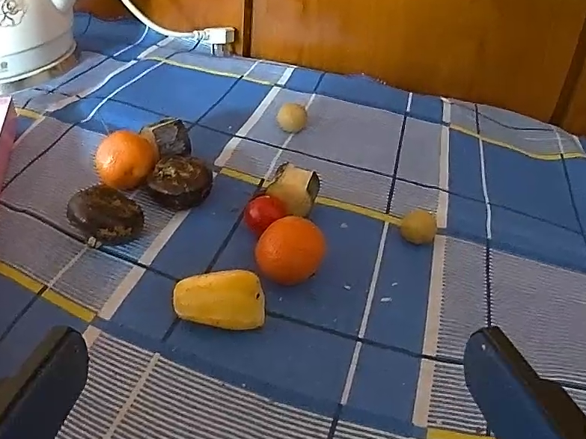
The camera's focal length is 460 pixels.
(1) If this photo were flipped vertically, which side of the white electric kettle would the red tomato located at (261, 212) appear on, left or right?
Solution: right
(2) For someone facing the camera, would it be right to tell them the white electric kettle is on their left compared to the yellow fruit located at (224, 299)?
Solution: no
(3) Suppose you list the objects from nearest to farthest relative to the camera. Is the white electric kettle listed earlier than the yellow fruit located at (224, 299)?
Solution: no
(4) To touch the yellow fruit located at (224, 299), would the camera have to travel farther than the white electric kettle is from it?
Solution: no
